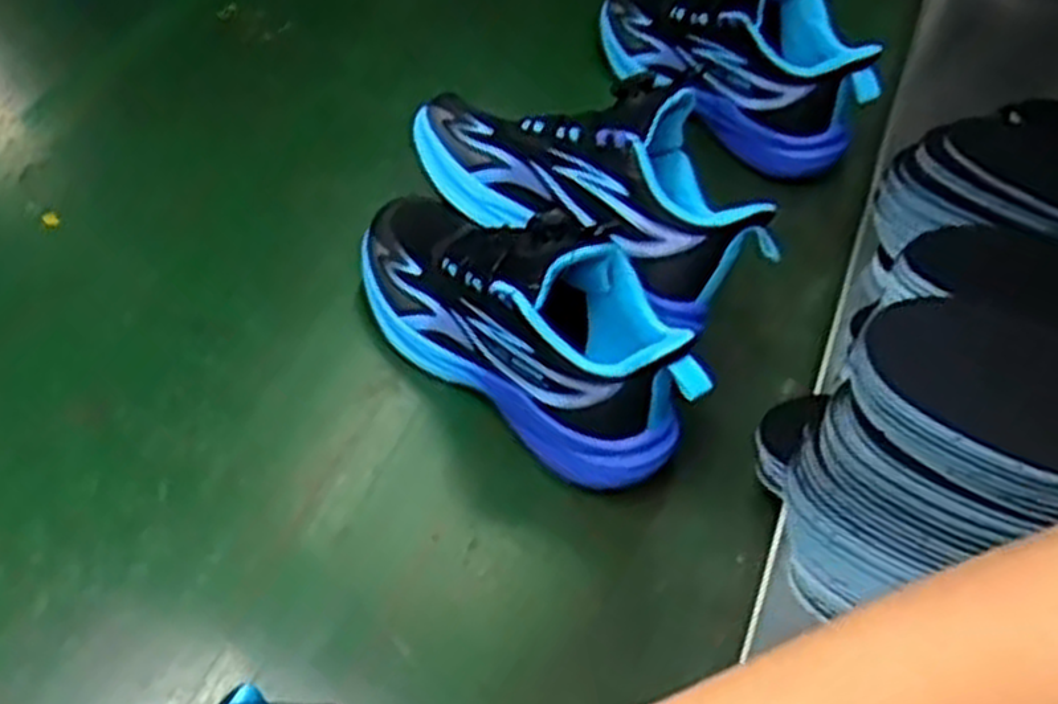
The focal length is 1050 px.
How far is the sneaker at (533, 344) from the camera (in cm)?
64.4
